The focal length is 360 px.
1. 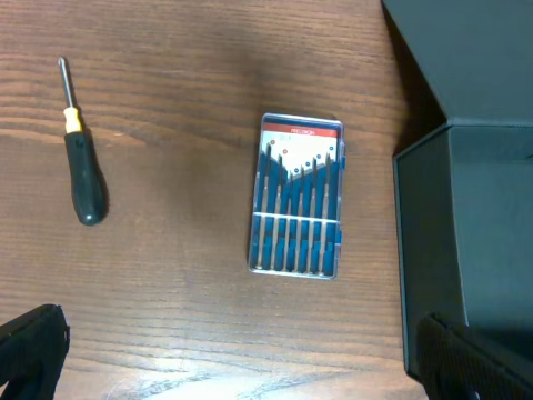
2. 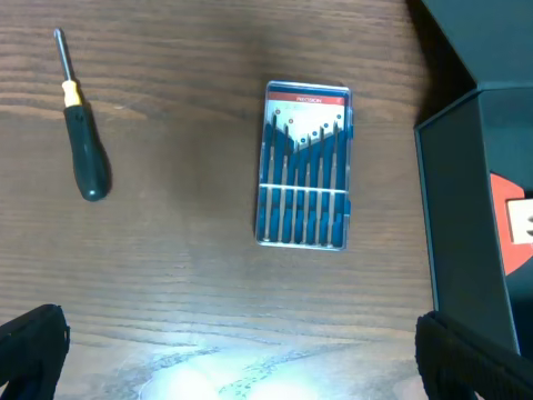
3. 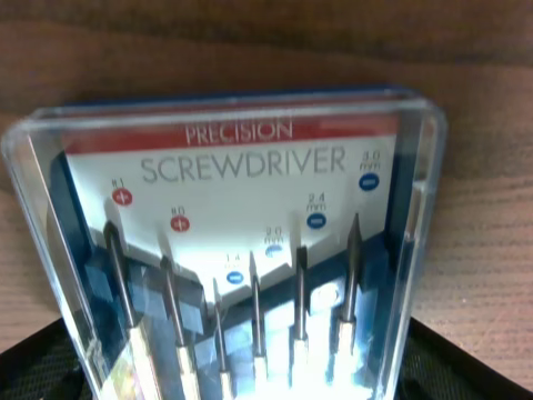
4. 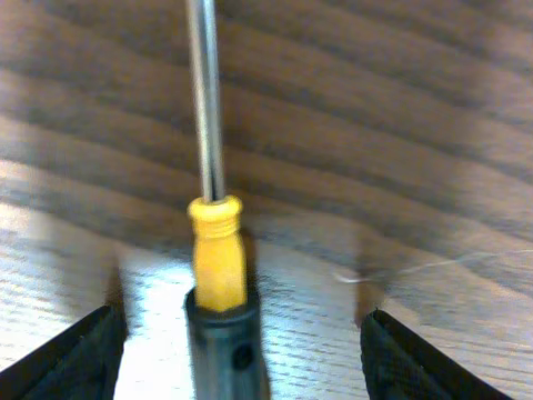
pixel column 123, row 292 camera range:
9.2 cm.
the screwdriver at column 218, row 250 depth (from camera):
7.7 cm.
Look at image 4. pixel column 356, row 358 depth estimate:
10.7 cm.
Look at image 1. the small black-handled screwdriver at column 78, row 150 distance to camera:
27.6 cm.
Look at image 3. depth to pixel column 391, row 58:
6.8 cm.
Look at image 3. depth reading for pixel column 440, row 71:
6.9 cm.
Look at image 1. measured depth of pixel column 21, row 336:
7.3 cm.
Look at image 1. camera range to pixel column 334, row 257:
29.2 cm.
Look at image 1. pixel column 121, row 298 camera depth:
27.7 cm.
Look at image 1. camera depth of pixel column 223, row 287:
28.8 cm.
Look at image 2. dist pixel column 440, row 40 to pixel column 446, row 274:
20.2 cm.
